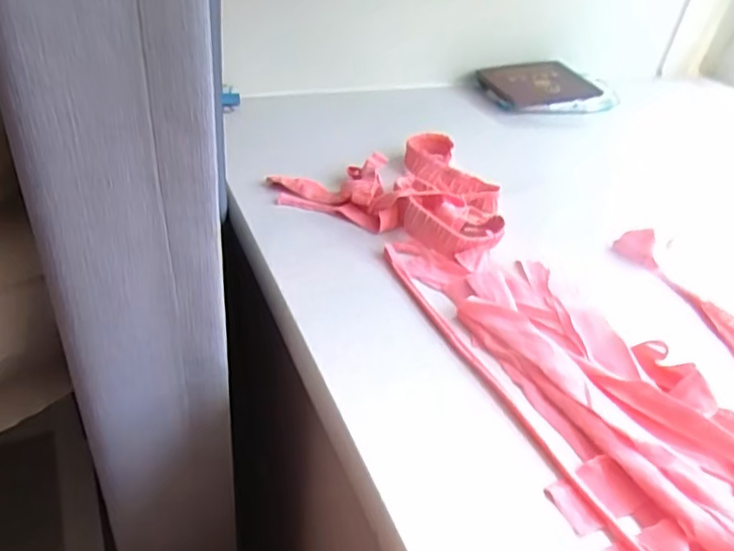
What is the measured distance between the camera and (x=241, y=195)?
60.1 cm

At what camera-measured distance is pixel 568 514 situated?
33.7 centimetres

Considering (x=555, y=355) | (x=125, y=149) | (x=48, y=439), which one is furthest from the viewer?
(x=48, y=439)

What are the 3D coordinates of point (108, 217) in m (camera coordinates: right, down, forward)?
(-0.143, -0.032, 0.334)

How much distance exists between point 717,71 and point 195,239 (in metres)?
1.052

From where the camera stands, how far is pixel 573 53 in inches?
39.69

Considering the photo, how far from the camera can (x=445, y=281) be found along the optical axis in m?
0.493

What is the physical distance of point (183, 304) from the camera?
384 mm

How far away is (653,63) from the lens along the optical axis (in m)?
1.026

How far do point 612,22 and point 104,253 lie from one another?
907 mm

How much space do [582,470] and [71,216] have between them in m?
0.324

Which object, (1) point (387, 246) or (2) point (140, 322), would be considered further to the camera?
(1) point (387, 246)

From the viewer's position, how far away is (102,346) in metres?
0.385

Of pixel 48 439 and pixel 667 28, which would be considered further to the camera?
pixel 48 439

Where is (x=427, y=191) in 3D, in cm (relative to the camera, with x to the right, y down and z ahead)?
(5.6, -7.7, 55.8)

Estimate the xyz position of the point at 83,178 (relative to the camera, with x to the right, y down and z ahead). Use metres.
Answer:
(-0.149, -0.051, 0.319)

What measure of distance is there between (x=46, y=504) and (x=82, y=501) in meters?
0.074

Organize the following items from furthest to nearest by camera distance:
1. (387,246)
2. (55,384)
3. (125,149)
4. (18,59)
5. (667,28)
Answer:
(667,28)
(55,384)
(387,246)
(125,149)
(18,59)

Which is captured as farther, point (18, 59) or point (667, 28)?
point (667, 28)

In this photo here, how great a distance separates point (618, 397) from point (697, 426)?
0.047m

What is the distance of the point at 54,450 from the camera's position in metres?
1.336

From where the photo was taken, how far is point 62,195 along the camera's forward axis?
1.052 ft

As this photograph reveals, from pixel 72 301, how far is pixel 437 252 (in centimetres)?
28.9
